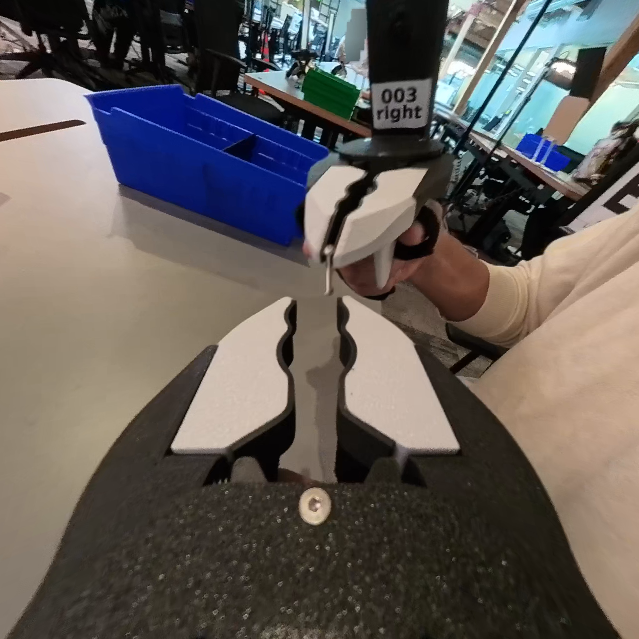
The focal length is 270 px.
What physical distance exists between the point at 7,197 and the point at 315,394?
420mm

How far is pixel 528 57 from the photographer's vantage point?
4.66 meters

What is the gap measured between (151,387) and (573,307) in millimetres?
429

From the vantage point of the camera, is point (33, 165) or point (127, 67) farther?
point (127, 67)

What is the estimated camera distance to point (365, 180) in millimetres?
165

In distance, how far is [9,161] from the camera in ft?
1.15

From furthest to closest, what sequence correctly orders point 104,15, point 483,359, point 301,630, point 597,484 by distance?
point 104,15 > point 483,359 > point 597,484 > point 301,630

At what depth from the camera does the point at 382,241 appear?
5.24 inches

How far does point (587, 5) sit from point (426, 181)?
7.19 meters

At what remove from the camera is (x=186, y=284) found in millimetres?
308

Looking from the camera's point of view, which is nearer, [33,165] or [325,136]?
[33,165]

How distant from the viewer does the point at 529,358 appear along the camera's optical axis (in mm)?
312

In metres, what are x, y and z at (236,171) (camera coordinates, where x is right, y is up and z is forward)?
(-0.107, 0.190, 0.346)

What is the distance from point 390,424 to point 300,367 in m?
0.22

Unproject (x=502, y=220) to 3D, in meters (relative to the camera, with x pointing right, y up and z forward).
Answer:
(1.928, 1.044, 2.826)

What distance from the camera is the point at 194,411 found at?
71 millimetres

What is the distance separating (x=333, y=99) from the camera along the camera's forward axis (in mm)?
1393

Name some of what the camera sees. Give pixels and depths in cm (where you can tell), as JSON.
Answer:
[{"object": "screw", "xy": [327, 276]}, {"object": "cream sleeve", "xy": [535, 311], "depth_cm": 35.6}, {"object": "pale table", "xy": [104, 311], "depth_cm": 25.5}, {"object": "blue divided bin", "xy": [207, 166], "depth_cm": 34.8}]
